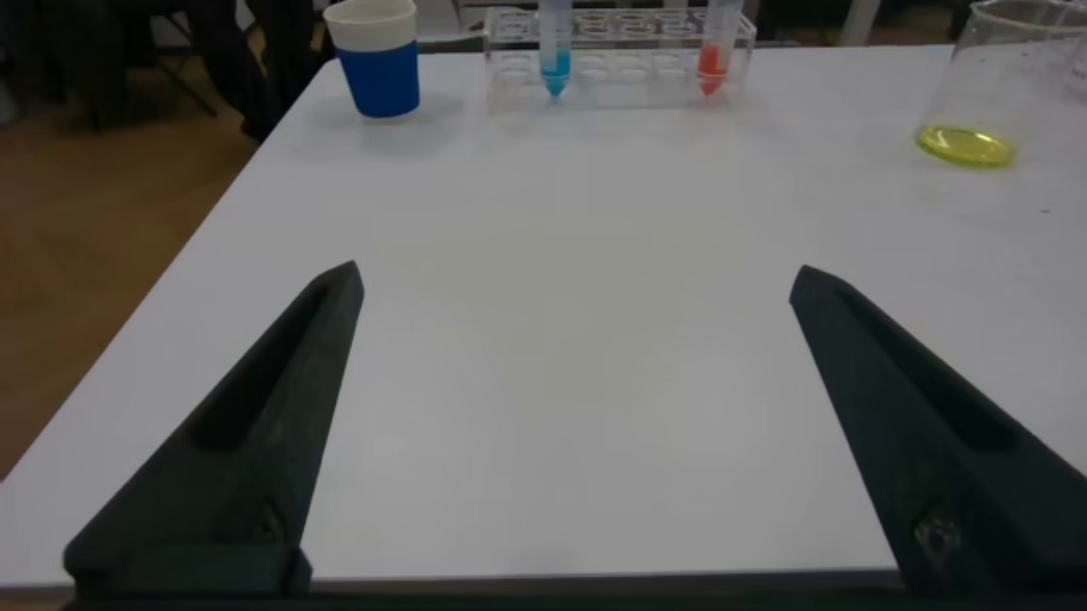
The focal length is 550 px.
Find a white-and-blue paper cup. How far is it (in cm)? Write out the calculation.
Location: (371, 24)
Endpoints: (341, 60), (417, 57)
Apparent size = sqrt((417 - 341)^2 + (60 - 57)^2) = 76 px
True size ≈ 6.4 cm
Distance = focal length * true size / apparent size = 550 * 6.4 / 76 = 46.3 cm
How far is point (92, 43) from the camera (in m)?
1.90
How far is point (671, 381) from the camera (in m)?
0.28
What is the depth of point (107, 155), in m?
1.99
